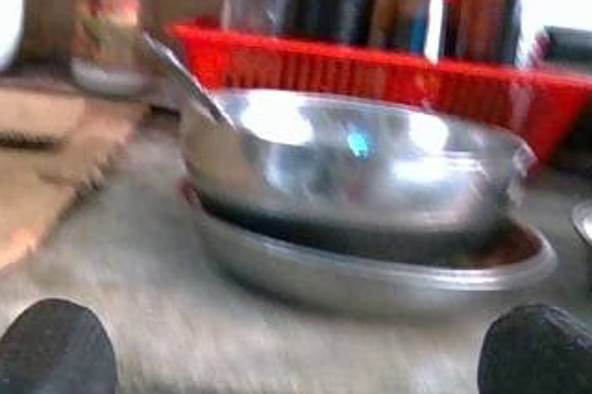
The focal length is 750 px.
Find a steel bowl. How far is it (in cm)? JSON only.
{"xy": [339, 174], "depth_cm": 27.3}
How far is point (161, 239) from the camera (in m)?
0.353
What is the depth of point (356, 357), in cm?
26.3
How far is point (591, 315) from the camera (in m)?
0.326
